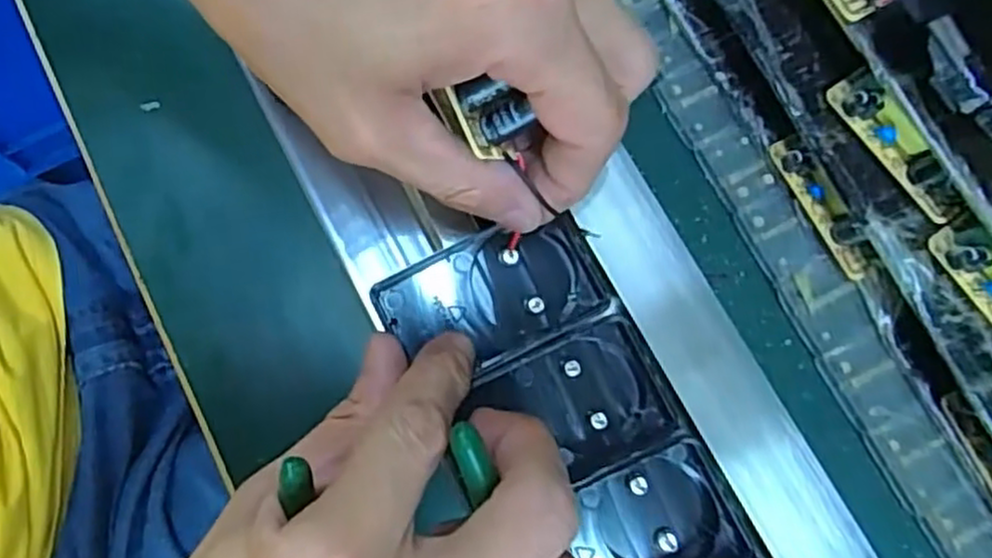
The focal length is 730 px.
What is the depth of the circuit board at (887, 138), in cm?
27.4
